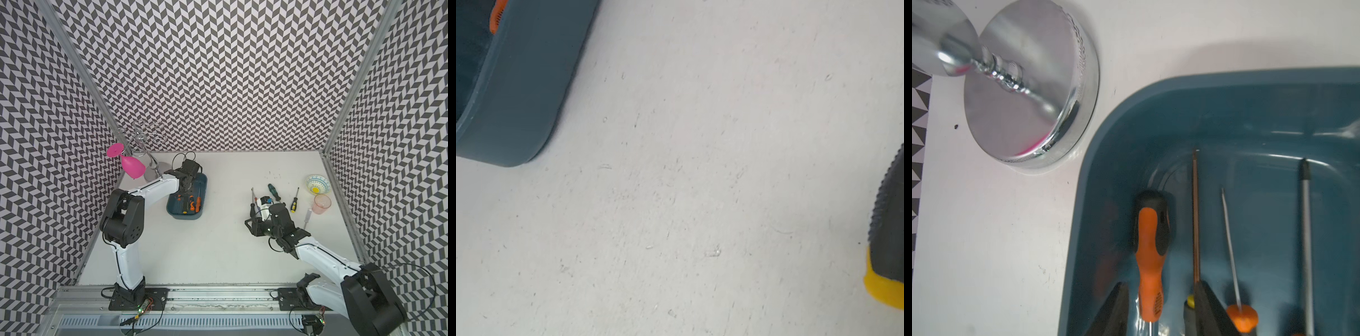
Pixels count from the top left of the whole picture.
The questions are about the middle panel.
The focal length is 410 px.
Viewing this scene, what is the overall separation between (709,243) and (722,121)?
5.8cm

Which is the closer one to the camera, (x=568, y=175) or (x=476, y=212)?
(x=568, y=175)

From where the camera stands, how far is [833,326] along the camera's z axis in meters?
0.156

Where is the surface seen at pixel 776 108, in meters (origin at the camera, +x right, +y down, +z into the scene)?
(0.046, -0.026, 0.196)

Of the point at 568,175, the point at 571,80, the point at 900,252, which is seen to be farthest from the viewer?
the point at 571,80

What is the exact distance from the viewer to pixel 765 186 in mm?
188

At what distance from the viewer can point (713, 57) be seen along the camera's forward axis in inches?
8.89

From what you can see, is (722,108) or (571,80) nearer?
(722,108)

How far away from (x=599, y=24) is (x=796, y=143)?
176 millimetres

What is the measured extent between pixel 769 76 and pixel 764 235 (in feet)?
0.242

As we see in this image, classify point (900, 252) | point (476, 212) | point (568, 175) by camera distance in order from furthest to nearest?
point (476, 212) → point (568, 175) → point (900, 252)

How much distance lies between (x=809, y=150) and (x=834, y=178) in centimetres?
1.6

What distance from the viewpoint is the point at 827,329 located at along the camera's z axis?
0.517 ft

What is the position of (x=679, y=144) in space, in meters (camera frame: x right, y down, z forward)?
(0.000, -0.012, 0.222)

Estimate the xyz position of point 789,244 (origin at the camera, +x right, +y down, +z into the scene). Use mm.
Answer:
(47, 30, 174)

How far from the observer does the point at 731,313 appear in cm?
18.0

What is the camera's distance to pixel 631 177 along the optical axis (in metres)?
0.235

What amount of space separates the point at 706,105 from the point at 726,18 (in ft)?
0.158

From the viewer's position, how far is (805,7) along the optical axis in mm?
203

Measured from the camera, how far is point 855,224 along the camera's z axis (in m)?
0.162

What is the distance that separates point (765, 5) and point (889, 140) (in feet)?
0.310

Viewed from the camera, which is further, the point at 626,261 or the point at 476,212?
the point at 476,212

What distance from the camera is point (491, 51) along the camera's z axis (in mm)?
237
